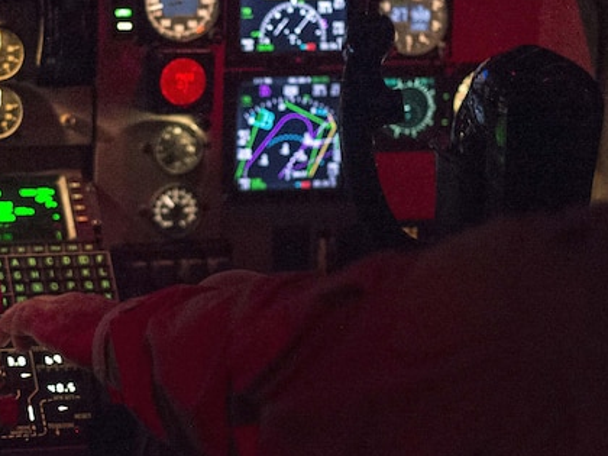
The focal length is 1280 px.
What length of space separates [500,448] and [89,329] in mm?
442

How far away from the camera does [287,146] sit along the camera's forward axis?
3.57m

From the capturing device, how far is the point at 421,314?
3.21 ft

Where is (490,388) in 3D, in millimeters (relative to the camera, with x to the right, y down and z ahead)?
(134, 117, 972)

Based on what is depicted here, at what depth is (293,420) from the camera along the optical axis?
1.02 meters

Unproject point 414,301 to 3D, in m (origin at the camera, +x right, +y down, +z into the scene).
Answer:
(0.08, 0.05, 0.98)

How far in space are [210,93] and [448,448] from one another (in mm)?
2539

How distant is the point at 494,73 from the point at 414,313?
3.63ft

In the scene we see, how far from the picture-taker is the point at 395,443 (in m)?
1.00

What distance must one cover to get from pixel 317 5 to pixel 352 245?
664 millimetres

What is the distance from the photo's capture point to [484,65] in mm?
2101

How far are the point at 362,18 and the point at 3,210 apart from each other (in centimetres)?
125

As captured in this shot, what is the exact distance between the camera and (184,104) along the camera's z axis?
3.42 m

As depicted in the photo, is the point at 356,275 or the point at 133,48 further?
the point at 133,48

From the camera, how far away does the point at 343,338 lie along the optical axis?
1.01 meters

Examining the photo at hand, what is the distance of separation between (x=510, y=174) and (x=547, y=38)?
1.89 metres

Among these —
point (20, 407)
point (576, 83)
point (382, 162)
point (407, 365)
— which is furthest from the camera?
point (382, 162)

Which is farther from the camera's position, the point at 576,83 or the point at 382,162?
the point at 382,162

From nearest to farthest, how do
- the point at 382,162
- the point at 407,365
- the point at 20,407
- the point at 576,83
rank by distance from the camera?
the point at 407,365, the point at 576,83, the point at 20,407, the point at 382,162

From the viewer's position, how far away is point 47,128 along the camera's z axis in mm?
3374

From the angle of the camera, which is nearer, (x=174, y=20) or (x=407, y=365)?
(x=407, y=365)

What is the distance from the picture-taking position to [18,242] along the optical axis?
10.8 feet

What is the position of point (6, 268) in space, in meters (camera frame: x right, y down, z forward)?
(-0.76, 0.11, 3.24)
